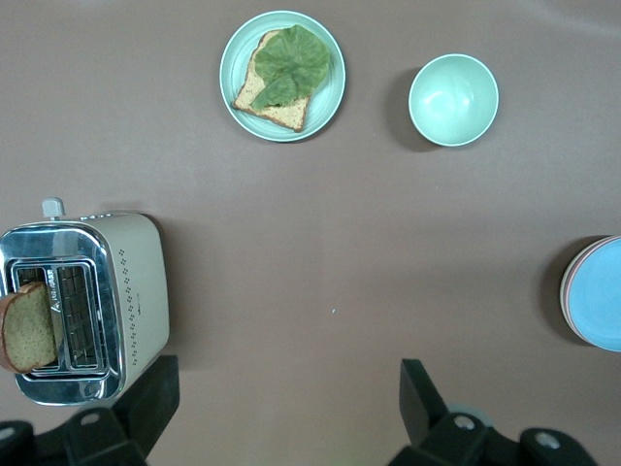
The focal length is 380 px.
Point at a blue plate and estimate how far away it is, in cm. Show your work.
Location: (604, 292)
Opposite edges: (589, 245), (589, 343)
Size in the image = 343 - 245 = 98 px
Real size ≈ 16.5 cm
Distance = focal length * real size / size in the image = 380 * 16.5 / 98 = 64.0 cm
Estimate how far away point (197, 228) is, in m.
0.650
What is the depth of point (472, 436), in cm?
10.0
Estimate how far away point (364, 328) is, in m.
0.668
